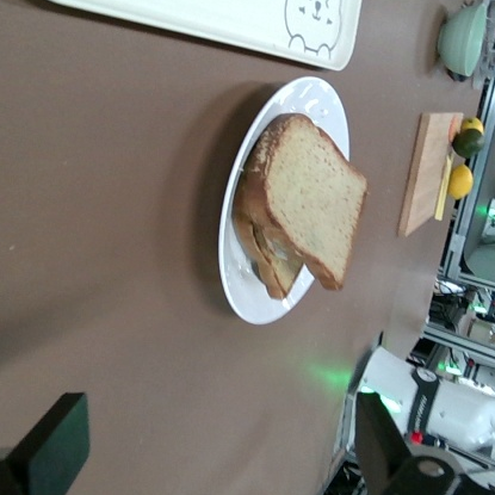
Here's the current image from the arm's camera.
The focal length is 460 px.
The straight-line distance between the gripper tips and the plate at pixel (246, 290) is 0.249 m.
